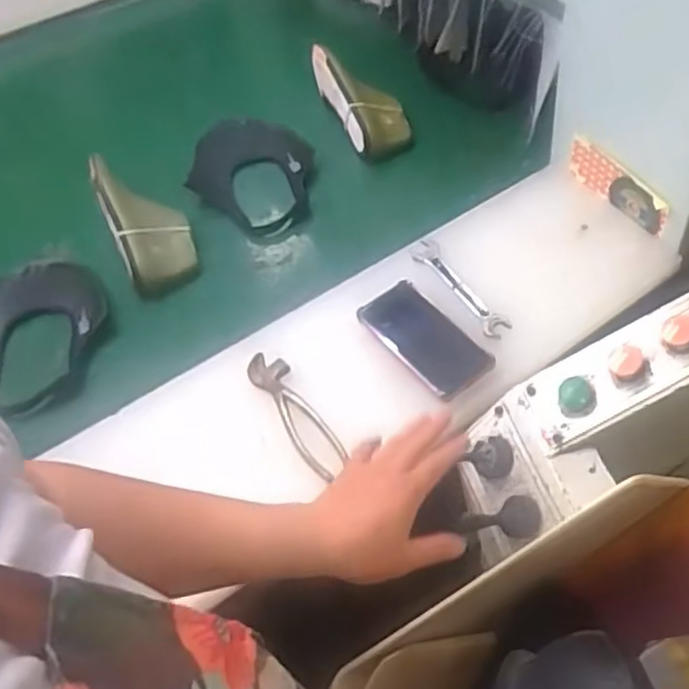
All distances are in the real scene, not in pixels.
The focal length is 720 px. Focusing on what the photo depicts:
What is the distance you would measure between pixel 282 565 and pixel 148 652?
27.2 centimetres

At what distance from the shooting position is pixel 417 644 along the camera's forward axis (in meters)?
0.623

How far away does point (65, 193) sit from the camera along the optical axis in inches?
48.92

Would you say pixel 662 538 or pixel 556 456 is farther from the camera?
pixel 556 456

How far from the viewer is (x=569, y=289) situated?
83.5 cm

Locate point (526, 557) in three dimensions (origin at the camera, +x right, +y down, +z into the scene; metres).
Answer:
(0.147, 0.170, 0.552)

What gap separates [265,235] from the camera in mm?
1039

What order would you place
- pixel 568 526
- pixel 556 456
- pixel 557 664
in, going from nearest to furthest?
pixel 557 664
pixel 568 526
pixel 556 456

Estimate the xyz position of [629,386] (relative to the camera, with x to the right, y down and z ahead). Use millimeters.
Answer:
(285, 42, 672)

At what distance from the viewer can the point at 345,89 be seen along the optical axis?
107.8 centimetres

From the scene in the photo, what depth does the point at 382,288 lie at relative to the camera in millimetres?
869

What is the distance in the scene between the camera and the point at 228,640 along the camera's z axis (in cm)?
36.8

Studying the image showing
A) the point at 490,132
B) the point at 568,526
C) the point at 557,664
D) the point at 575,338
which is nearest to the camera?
the point at 557,664

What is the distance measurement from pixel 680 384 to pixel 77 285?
2.490ft

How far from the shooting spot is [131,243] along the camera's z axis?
3.238 feet

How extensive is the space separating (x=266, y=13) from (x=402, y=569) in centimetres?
116.6

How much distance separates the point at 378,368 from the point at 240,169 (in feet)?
1.421

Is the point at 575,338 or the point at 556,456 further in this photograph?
the point at 575,338

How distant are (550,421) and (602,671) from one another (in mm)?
374

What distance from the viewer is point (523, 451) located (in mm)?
699

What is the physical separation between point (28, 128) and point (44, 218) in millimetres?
179

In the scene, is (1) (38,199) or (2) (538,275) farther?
(1) (38,199)

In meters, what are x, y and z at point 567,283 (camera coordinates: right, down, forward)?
(0.276, -0.074, 0.841)
